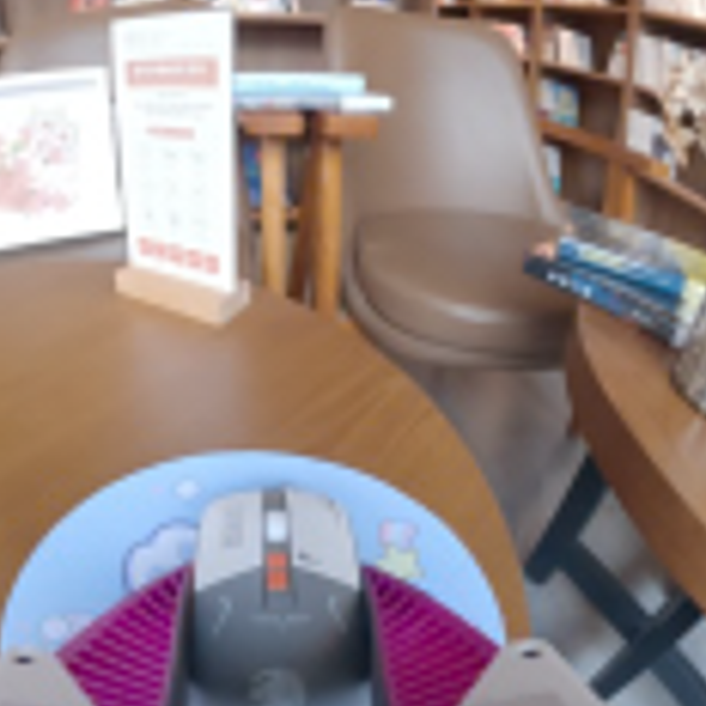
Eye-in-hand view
distance camera the spot at pixel 605,611
About 702 millimeters
please estimate depth for the spot at pixel 660,575
About 797 millimeters
Next, the distance between the spot at pixel 605,611 and the spot at pixel 63,45.
About 1355 millimeters
Which sits in front relative to the camera, the spot at pixel 15,88 or the spot at pixel 63,45?
The spot at pixel 15,88
what depth is the spot at pixel 15,349 at
About 315 millimeters
How far are the spot at pixel 593,203 and the spot at pixel 15,88 from each other?
About 2684 millimeters
